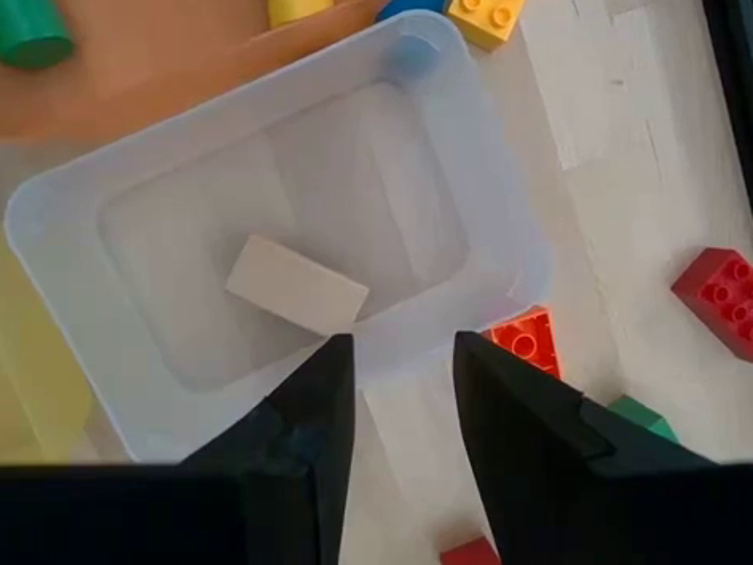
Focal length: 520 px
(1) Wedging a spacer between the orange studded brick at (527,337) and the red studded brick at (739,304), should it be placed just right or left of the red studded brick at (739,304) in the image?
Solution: left
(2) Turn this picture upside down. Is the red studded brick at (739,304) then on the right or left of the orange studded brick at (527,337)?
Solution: left
